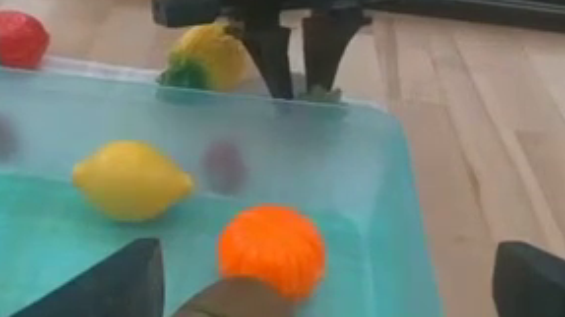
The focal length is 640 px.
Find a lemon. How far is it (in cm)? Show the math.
Position in the image: (130, 182)
Endpoints: (99, 148), (165, 214)
Size in the image = sqrt((165 - 99)^2 + (214 - 148)^2) = 93 px
True size: about 4.8 cm
Distance from the camera = focal length * true size / size in the image = 640 * 4.8 / 93 = 33.0 cm
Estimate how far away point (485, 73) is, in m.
0.542
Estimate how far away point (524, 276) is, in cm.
9.3
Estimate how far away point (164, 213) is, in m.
0.357
